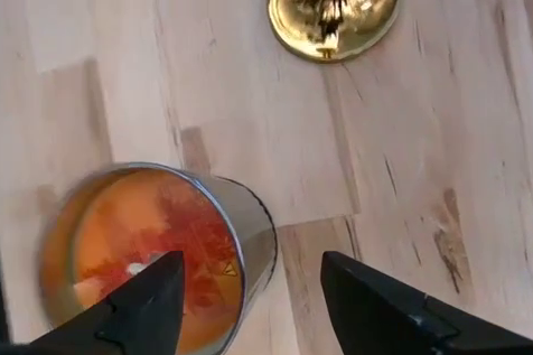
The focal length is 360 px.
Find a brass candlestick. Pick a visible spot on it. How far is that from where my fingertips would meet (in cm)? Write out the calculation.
Where the fingertips would meet: at (260, 264), depth ≈ 10.9 cm
Brass candlestick: at (326, 29), depth ≈ 17.8 cm
Forward = object depth − fingertip depth = 17.8 − 10.9 = 6.9 cm
Right of the fingertips ≈ 3.9 cm
Down from the fingertips ≈ -10.4 cm
Straight-line distance = √(forward² + right² + down²) = √(6.9² + 3.9² + (-10.4)²) = 13.1 cm
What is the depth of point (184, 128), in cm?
20.7
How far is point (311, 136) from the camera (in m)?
0.19
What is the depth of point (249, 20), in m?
0.20
